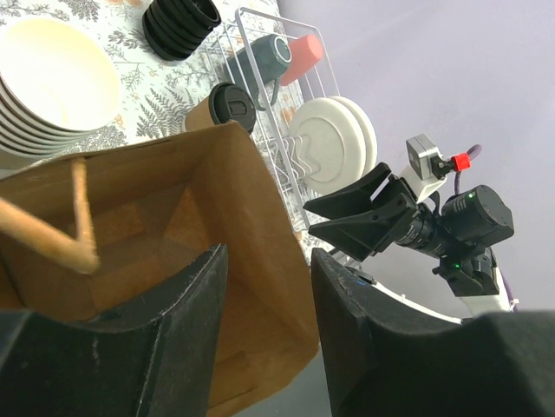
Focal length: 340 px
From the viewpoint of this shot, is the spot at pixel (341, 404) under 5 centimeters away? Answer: Nope
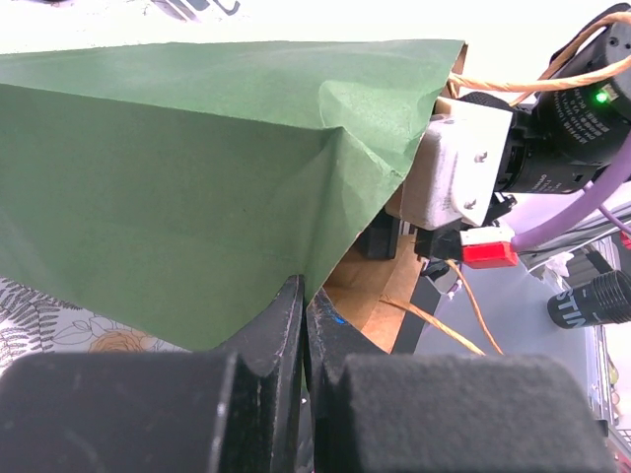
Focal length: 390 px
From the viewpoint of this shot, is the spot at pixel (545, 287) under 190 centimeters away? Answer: Yep
